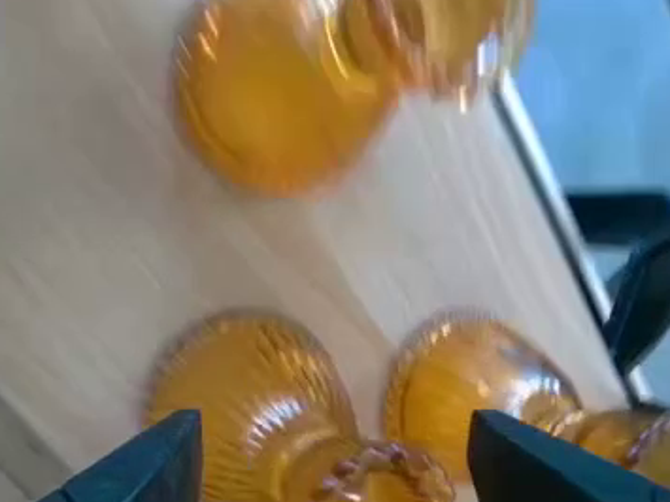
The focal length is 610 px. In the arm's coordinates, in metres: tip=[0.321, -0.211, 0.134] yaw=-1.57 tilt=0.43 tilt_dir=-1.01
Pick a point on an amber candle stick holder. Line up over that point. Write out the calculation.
Amber candle stick holder: at (355, 493)
Spot straight below the gripper: (229, 359)
Gap right in the image: about 0.010 m
Gap up in the image: about -0.019 m
Image right, in the arm's axes = (cos(yaw), sin(yaw)) = (cos(-1.57), sin(-1.57)) = (0.001, -1.000)
Image up, in the arm's axes = (-sin(yaw), cos(yaw)) = (1.000, 0.001)
Move = gap right * image right + gap up * image up = 0.010 * (0.001, -1.000) + (-0.019) * (1.000, 0.001) = (-0.019, -0.010) m
Target = tip + move = (0.321, -0.211) + (-0.019, -0.010) = (0.302, -0.221) m
Distance to move = sqrt((-0.019)^2 + (-0.010)^2) = 0.021 m
Lined up before moving (within 0.02 m)? 0.021 >= 0.02, so no
